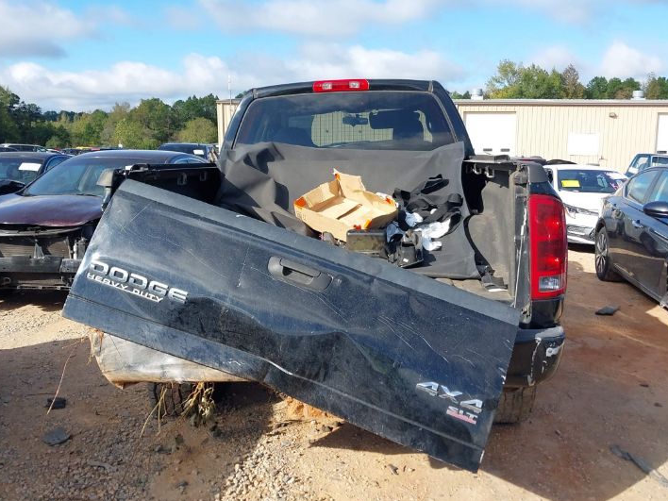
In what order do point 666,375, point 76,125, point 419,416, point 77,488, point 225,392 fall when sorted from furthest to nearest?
point 76,125 > point 666,375 > point 225,392 > point 77,488 > point 419,416

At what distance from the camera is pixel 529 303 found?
2.91 metres

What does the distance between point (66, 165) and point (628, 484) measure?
7186mm

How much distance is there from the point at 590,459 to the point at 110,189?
3082 millimetres

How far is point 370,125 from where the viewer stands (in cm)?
481

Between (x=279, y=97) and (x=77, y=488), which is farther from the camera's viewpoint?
(x=279, y=97)

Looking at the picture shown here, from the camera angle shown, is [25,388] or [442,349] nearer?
[442,349]

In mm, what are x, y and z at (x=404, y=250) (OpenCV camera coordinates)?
(383, -1, 3344)

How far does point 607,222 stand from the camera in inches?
327

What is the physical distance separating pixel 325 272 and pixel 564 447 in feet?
7.26

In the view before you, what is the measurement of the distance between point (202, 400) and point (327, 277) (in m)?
1.64

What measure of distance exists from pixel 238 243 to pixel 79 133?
75797 millimetres

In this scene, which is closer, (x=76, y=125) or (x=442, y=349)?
(x=442, y=349)

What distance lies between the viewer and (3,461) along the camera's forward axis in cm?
335

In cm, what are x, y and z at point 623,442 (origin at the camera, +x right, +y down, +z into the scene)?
(178, 118, 383)

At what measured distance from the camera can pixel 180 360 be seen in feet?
8.95

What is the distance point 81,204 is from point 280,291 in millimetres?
4827

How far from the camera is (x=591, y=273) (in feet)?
29.9

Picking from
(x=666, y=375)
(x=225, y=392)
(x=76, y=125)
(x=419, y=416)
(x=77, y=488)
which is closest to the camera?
(x=419, y=416)

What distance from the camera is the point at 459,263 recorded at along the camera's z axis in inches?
130

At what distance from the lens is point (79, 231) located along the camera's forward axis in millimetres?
5981

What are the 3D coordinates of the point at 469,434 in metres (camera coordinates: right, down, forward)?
(0.51, 0.69, 2.31)

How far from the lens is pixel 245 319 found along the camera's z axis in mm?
2398
